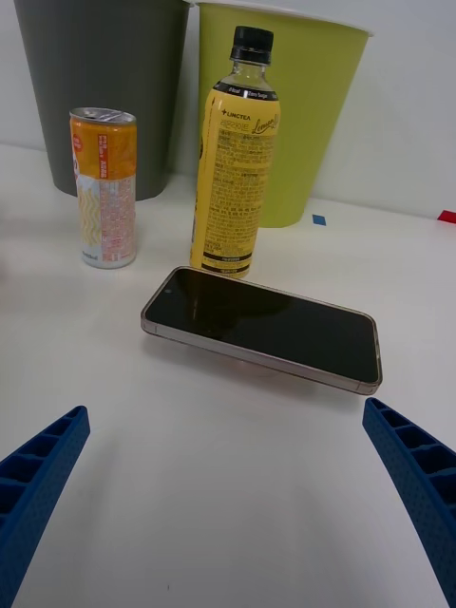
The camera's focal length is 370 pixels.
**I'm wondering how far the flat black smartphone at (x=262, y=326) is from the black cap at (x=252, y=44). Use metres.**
approx. 0.207 m

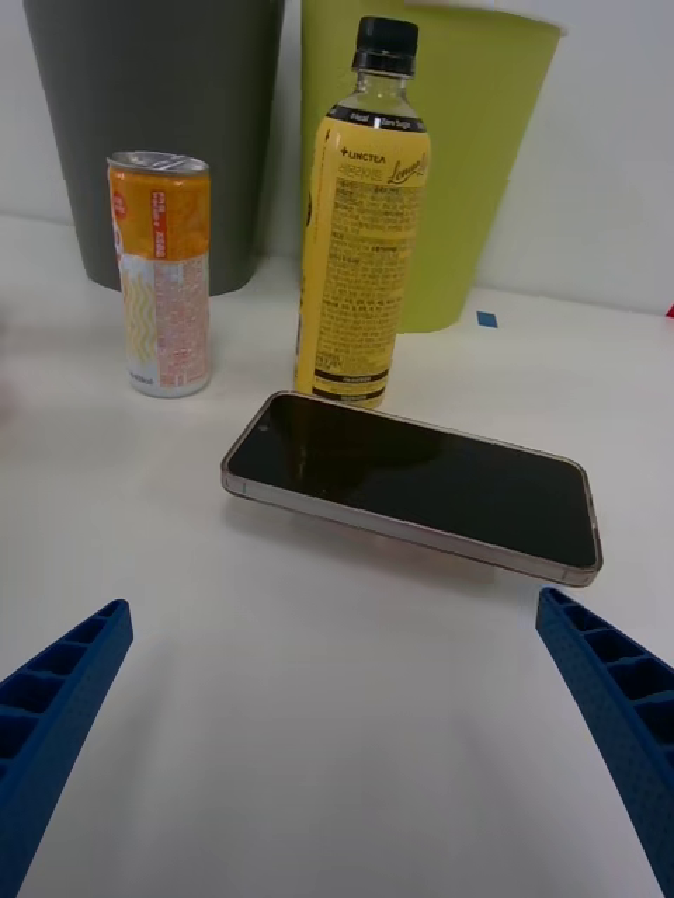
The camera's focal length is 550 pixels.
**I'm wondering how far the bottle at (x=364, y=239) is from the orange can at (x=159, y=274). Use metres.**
approx. 0.113 m

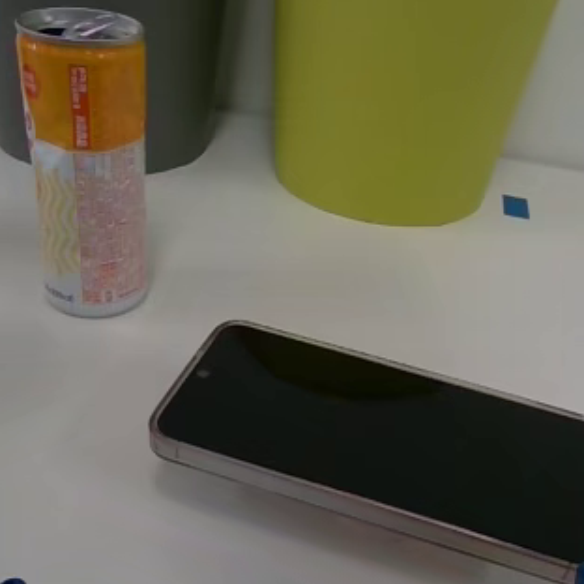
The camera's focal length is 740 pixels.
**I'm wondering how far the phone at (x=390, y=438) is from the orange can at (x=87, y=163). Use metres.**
approx. 0.176 m

